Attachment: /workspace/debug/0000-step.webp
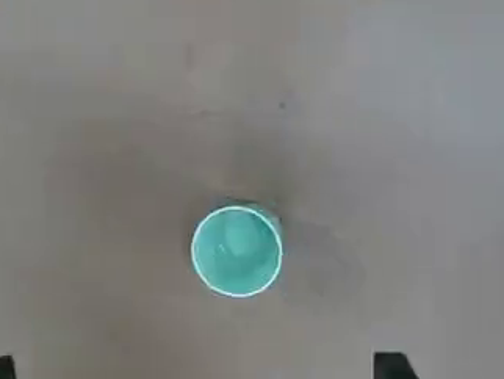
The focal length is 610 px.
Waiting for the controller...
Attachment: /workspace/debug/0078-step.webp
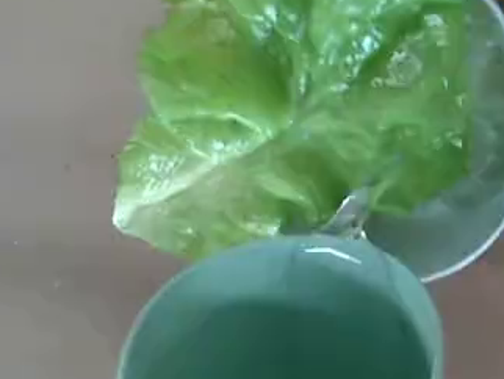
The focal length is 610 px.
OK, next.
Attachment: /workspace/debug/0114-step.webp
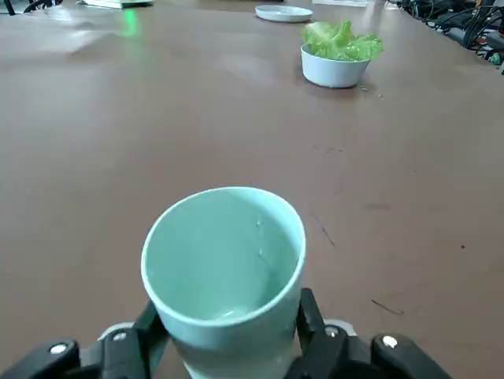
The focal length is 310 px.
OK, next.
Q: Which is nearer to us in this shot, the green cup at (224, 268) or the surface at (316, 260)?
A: The green cup at (224, 268)
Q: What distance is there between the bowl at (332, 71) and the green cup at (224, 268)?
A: Around 41.2 centimetres
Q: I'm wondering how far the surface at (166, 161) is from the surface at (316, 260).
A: Around 18.4 centimetres
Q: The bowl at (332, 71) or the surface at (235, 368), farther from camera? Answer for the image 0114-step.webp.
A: The bowl at (332, 71)
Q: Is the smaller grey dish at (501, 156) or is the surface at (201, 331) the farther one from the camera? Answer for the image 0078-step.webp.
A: The smaller grey dish at (501, 156)
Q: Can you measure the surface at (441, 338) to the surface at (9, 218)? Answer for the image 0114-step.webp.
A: Around 32.2 centimetres
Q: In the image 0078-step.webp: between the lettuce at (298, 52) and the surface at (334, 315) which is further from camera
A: The lettuce at (298, 52)
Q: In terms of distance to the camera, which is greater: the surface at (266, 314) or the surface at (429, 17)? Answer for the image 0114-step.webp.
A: The surface at (429, 17)
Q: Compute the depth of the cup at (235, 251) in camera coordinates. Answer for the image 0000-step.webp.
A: Around 57.9 centimetres
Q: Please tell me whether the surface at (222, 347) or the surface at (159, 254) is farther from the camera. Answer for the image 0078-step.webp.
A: The surface at (159, 254)
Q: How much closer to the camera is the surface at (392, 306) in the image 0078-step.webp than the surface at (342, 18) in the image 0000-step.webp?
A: 41.0 centimetres
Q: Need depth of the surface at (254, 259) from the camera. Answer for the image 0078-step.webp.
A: Around 14.8 centimetres
